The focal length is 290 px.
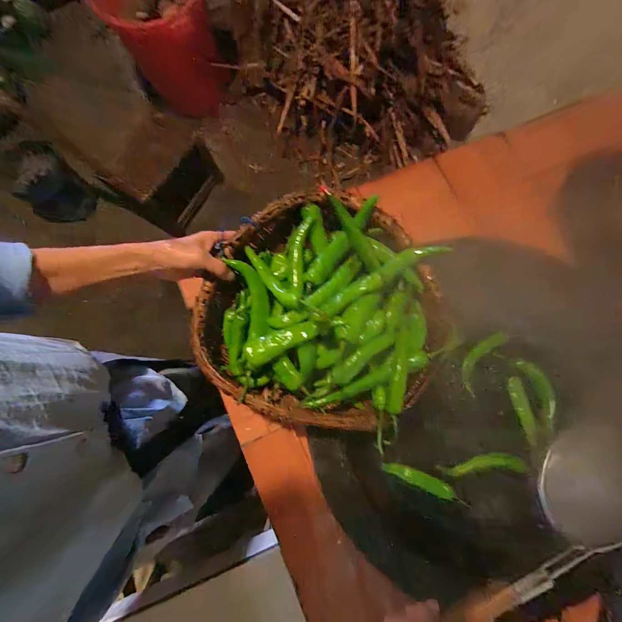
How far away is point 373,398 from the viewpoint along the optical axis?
43.8 centimetres

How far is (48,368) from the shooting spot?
269 millimetres

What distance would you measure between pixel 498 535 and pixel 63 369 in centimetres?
69.1

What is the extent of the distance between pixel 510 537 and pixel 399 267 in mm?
497

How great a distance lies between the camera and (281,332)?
0.416m

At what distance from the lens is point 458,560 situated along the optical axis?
505mm

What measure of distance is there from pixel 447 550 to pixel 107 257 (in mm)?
717

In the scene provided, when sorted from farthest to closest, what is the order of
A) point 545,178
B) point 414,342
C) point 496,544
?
point 545,178, point 496,544, point 414,342

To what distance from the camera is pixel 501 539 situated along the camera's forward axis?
504 millimetres

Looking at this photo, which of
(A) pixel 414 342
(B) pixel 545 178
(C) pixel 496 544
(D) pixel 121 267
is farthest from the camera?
(B) pixel 545 178

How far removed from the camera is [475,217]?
672 millimetres

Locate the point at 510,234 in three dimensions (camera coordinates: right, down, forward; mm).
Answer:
(451, -173, 666)

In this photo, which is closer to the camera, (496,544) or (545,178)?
(496,544)

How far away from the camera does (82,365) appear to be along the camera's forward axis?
0.310 metres

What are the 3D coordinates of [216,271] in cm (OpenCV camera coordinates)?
(-13.4, -5.7, 42.0)

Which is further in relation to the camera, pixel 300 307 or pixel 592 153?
pixel 592 153

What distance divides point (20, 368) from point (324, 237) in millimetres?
373

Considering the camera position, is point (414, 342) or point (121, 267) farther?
point (414, 342)

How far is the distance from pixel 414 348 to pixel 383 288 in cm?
10.4

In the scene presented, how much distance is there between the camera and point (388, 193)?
0.673 m

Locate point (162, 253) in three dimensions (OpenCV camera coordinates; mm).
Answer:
(-200, -77, 397)

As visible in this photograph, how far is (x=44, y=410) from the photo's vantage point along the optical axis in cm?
24.0

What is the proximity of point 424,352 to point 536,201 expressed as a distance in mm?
441
